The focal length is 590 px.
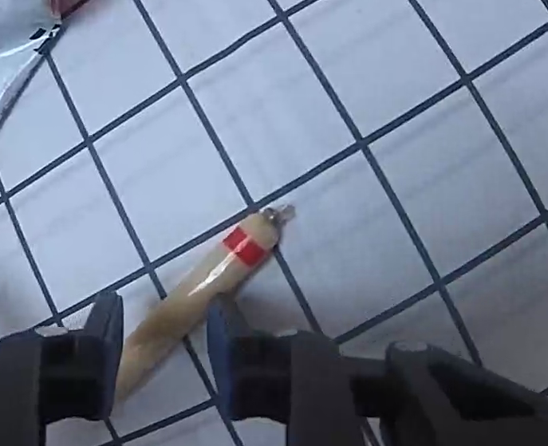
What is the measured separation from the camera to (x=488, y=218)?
0.16 metres

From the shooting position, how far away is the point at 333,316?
17.0 cm

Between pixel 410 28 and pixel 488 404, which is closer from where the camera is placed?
pixel 488 404

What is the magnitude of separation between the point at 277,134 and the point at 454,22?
64 millimetres

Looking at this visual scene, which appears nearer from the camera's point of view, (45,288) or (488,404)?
(488,404)

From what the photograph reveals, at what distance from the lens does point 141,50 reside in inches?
7.14

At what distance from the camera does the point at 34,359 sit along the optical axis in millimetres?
85

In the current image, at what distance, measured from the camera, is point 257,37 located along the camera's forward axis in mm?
175

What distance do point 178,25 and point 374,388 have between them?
0.434 ft

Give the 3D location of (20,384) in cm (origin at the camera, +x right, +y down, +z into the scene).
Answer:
(-3.5, 2.4, 7.6)

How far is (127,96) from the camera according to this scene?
0.18 m

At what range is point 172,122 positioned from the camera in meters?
0.18

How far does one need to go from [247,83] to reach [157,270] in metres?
0.06

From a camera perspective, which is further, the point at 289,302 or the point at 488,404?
the point at 289,302

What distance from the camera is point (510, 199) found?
0.16m

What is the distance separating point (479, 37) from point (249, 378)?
4.84 inches

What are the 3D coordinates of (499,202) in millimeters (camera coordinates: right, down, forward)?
(65, -5, 163)

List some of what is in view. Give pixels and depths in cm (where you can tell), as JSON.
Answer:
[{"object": "checked tablecloth", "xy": [415, 103], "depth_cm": 16.7}, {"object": "pale sausage stick", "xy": [204, 291]}]
